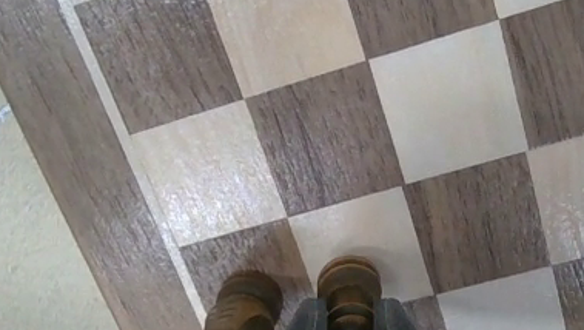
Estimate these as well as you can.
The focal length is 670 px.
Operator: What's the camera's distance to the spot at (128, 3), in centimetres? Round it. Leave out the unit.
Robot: 16
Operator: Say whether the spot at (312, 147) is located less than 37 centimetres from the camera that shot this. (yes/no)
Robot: yes
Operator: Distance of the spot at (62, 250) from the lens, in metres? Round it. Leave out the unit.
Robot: 0.21
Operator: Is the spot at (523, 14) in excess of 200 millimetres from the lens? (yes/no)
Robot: no
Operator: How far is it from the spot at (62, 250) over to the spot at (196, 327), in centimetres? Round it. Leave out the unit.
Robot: 5
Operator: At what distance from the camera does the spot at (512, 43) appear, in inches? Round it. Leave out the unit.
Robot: 6
